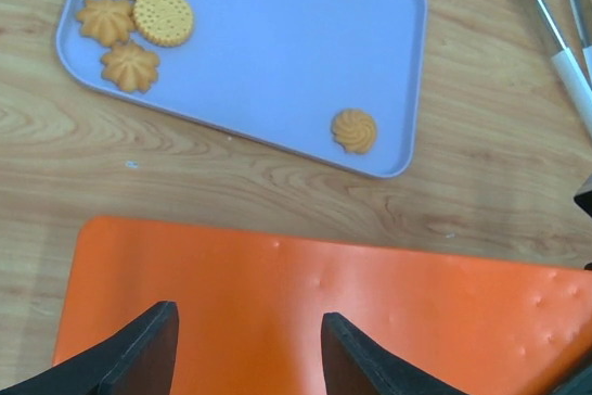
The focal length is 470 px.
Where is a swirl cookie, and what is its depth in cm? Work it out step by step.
Pixel: (355, 124)
Opposite edges: (354, 110), (354, 152)
Size in pixels = 152 - 110 = 42 px
Actual size ≈ 3.8 cm
Depth = focal length × actual size / size in pixels = 470 × 3.8 / 42 = 42.5 cm
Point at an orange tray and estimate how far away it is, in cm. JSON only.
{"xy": [514, 331], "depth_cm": 24.1}
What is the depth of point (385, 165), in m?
0.421
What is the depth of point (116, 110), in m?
0.359
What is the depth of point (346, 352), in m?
0.110
